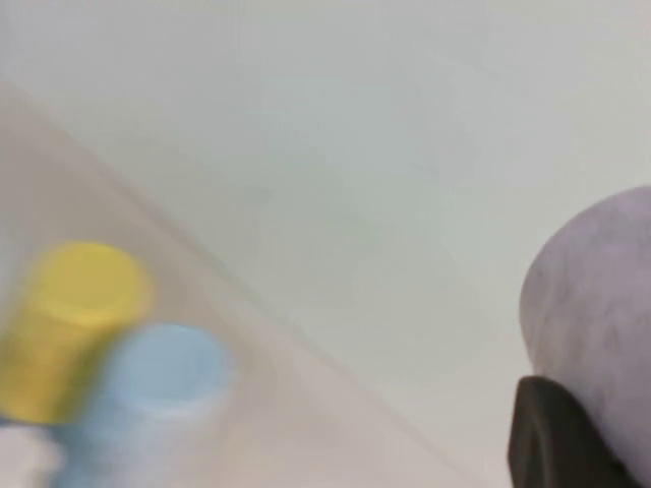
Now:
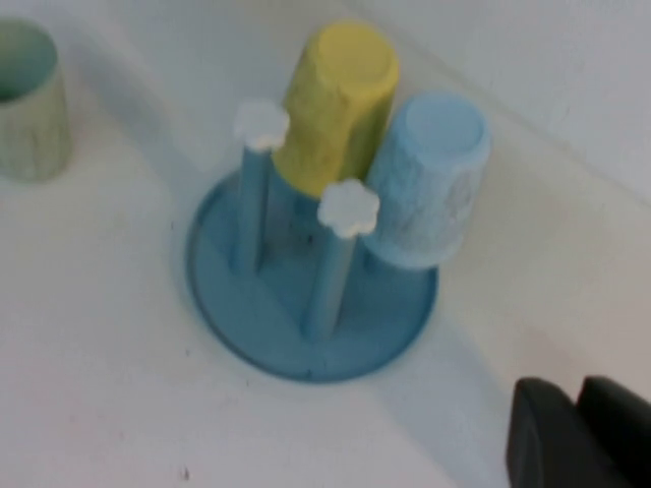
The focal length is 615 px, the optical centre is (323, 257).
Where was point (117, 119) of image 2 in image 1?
out of view
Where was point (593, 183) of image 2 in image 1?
[368, 421]
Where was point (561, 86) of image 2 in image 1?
[343, 317]
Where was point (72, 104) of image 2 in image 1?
out of view
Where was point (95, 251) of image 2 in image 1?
out of view
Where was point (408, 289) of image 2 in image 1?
out of view
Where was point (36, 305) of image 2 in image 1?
out of view
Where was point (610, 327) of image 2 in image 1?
out of view
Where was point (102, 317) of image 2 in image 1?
out of view
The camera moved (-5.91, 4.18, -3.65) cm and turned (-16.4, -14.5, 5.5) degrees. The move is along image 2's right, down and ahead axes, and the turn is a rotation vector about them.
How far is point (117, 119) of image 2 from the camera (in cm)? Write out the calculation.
In image 1: out of view, so can't triangulate
Depth ≈ 49.9 cm
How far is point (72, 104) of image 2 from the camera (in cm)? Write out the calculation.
In image 1: out of view, so can't triangulate
Depth ≈ 49.9 cm
